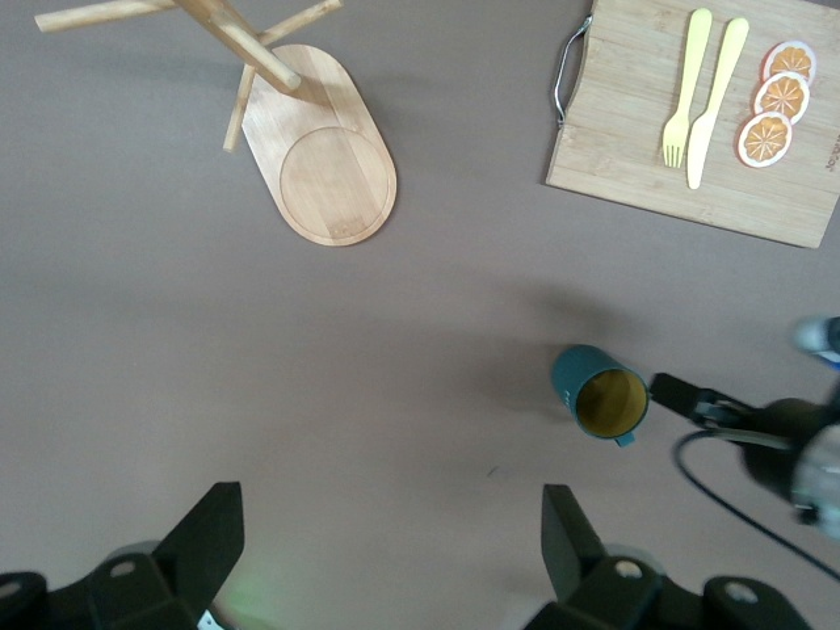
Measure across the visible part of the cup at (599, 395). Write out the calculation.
Real size ≈ 11.2 cm
Edge pixels: (553, 365), (639, 421)
Size in the image = √((639 − 553)² + (421 − 365)²) = 103 px
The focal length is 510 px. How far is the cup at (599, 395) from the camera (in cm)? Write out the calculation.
Distance from the camera = focal length × real size ÷ size in the image = 510 × 11.2 ÷ 103 = 55.5 cm
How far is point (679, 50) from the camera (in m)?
0.536
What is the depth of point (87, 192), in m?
0.568
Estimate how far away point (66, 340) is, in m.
0.604
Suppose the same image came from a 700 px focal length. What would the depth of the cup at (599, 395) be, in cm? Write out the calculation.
Distance from the camera = focal length × real size ÷ size in the image = 700 × 11.2 ÷ 103 = 76.1 cm
